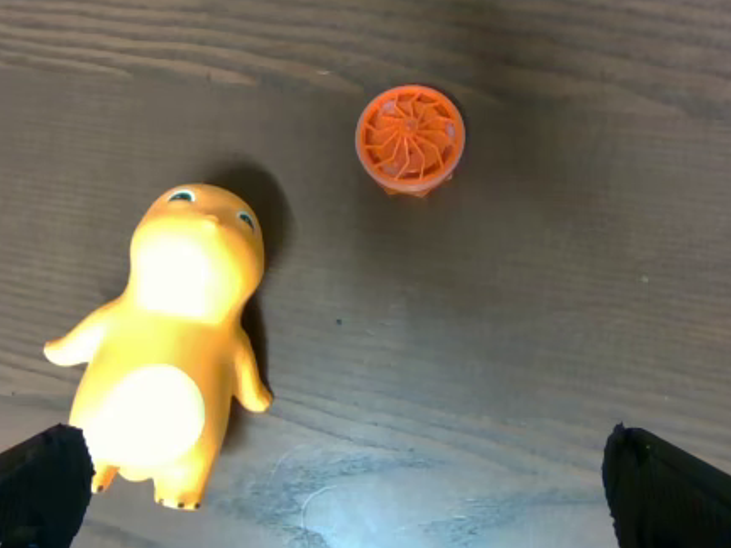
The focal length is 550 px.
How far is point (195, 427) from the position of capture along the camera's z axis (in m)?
0.222

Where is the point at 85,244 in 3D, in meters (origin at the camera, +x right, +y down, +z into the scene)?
(-0.155, -0.016, 0.296)

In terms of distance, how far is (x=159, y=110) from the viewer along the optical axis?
0.300 m

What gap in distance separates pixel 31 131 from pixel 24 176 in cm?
2.7

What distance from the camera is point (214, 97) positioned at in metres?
0.298

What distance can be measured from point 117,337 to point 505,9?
9.85 inches

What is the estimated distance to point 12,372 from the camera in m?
0.292

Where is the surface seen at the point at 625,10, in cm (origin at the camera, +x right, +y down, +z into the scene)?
(13.2, -13.4, 28.0)

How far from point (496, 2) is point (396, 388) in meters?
0.206

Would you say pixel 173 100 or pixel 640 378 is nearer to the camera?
pixel 640 378

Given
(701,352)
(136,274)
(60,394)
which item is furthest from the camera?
(60,394)

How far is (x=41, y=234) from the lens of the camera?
11.78 inches

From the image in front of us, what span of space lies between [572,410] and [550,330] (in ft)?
0.125

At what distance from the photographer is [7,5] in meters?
0.319

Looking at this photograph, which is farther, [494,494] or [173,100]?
[173,100]

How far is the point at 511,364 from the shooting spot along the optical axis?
26.7 cm

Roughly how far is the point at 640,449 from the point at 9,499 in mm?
92

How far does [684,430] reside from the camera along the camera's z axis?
257 mm

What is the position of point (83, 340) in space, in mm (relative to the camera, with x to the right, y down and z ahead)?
(-124, 29, 235)

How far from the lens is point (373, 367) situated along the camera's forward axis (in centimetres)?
27.3

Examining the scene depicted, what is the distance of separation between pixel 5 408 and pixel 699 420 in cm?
35.0

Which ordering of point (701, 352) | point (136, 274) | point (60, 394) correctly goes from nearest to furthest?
point (136, 274), point (701, 352), point (60, 394)
